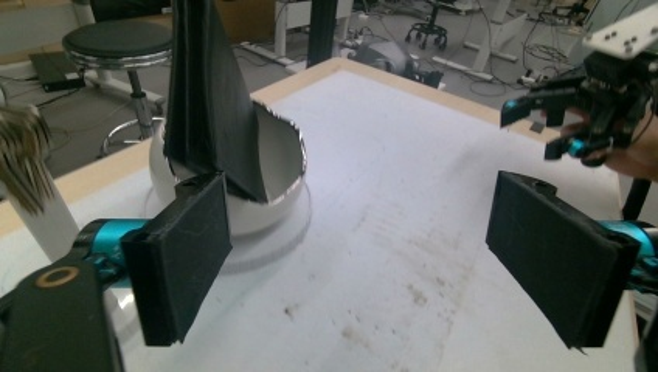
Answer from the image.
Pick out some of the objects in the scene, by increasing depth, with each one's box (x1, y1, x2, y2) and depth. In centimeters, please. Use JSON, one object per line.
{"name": "black folded object", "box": [164, 0, 267, 203], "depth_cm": 16.6}
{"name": "white cylindrical cup", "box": [6, 175, 79, 262], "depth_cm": 17.8}
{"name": "white bowl", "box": [149, 102, 306, 236], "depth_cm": 34.0}
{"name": "office chair", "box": [62, 0, 172, 157], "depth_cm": 100.3}
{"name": "office chair", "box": [405, 0, 456, 51], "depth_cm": 326.9}

